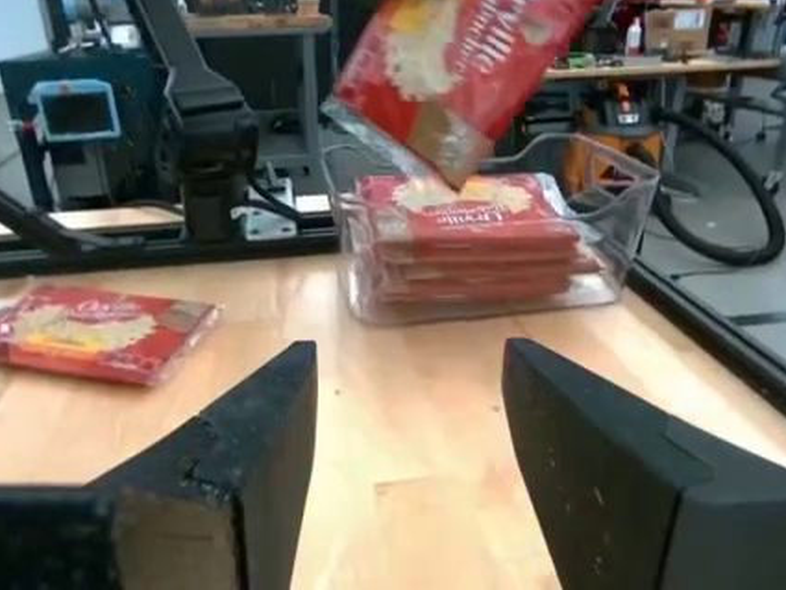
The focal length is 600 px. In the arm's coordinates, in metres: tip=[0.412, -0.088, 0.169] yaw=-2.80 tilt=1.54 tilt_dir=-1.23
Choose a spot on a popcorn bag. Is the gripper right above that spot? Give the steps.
Popcorn bag: at (461, 45)
Going straight down, the gripper lands: below the image
Gap right in the image ~ 0.047 m
Gap up in the image ~ 0.224 m
Image right, in the arm's axes = (cos(yaw), sin(yaw)) = (cos(-2.80), sin(-2.80)) = (-0.942, -0.335)
Image up, in the arm's axes = (-sin(yaw), cos(yaw)) = (0.335, -0.942)
Move = gap right * image right + gap up * image up = 0.047 * (-0.942, -0.335) + 0.224 * (0.335, -0.942) = (0.031, -0.227) m
Goal = tip + move = (0.412, -0.088) + (0.031, -0.227) = (0.443, -0.315) m
Distance to move = sqrt(0.031**2 + (-0.227)**2) = 0.229 m
Lined up (within 0.02 m)? 0.229 >= 0.02, so no
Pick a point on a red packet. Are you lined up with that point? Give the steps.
Red packet: at (82, 331)
Going straight down, the gripper lands: below the image
Gap right in the image ~ -0.216 m
Gap up in the image ~ 0.297 m
Image right, in the arm's axes = (cos(yaw), sin(yaw)) = (cos(-2.80), sin(-2.80)) = (-0.942, -0.335)
Image up, in the arm's axes = (-sin(yaw), cos(yaw)) = (0.335, -0.942)
Move = gap right * image right + gap up * image up = -0.216 * (-0.942, -0.335) + 0.297 * (0.335, -0.942) = (0.303, -0.207) m
Goal = tip + move = (0.412, -0.088) + (0.303, -0.207) = (0.715, -0.295) m
Distance to move = sqrt(0.303**2 + (-0.207)**2) = 0.367 m
Lined up (within 0.02 m)? 0.367 >= 0.02, so no
